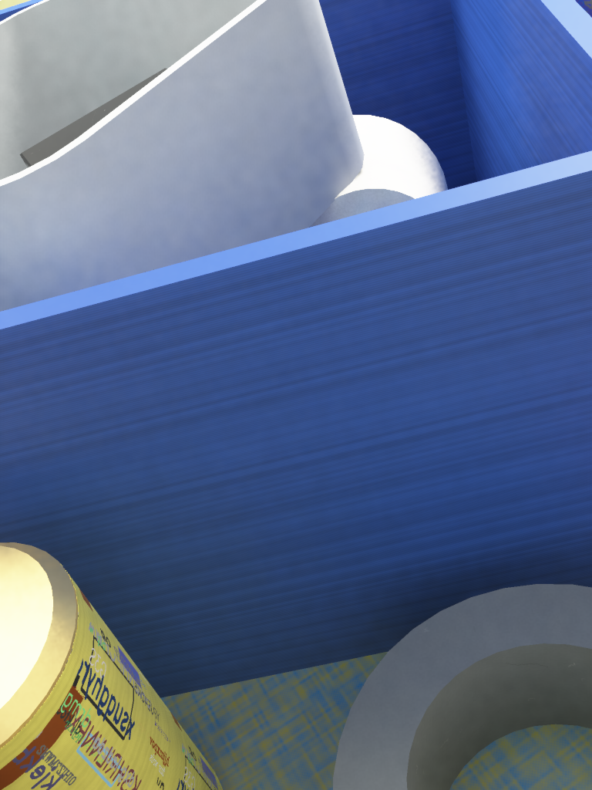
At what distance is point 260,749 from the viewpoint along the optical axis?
296 mm

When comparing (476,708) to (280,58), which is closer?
(476,708)

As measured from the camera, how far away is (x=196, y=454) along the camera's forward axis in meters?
0.240

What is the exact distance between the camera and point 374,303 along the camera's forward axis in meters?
0.210

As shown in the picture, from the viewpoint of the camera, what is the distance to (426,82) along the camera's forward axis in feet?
1.551

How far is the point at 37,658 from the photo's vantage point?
0.194m

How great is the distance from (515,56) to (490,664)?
218 mm

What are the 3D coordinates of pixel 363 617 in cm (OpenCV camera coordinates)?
(2.3, 7.6, 29.5)

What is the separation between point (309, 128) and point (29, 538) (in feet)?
0.546

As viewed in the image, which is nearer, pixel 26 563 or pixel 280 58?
pixel 26 563

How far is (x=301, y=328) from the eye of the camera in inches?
8.41

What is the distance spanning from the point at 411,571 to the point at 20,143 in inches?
10.54

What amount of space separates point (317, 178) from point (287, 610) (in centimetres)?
15.2

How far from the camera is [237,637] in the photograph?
11.76 inches

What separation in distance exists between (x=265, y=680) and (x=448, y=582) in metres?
0.080

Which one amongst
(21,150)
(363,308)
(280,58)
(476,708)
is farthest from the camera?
(21,150)

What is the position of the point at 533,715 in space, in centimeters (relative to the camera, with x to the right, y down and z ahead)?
(7.5, 10.1, 27.2)

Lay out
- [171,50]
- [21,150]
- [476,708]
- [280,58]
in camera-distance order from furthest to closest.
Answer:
1. [21,150]
2. [171,50]
3. [280,58]
4. [476,708]

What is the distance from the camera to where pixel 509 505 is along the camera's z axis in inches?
10.31

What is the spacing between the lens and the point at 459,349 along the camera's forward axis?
0.221 metres

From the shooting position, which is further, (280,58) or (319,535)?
(280,58)

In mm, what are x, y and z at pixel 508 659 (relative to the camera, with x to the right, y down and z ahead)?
(61, 76, 249)

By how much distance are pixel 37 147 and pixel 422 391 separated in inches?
6.61
